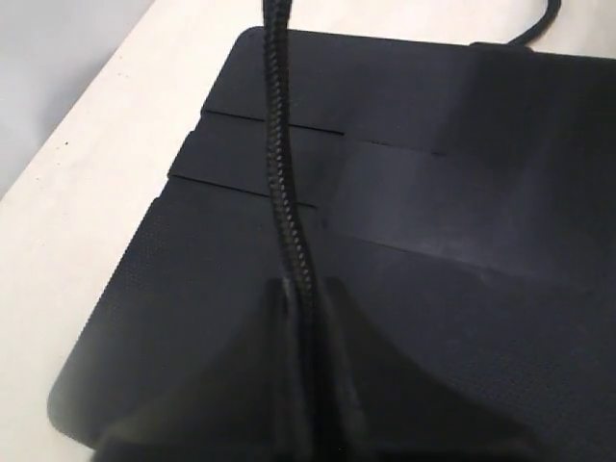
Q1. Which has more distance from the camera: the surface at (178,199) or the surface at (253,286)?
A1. The surface at (178,199) is deeper.

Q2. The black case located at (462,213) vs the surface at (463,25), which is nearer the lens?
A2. Looks like the black case located at (462,213).

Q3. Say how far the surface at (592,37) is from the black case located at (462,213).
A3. Estimated: 16.9 cm.

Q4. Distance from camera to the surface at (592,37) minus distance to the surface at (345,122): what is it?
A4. by 6.0 cm

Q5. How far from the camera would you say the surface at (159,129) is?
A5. Close to 32.3 cm.

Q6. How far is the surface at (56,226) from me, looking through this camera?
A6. Depth: 30.5 cm.

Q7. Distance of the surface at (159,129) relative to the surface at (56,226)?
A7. It comes to 9.0 cm.

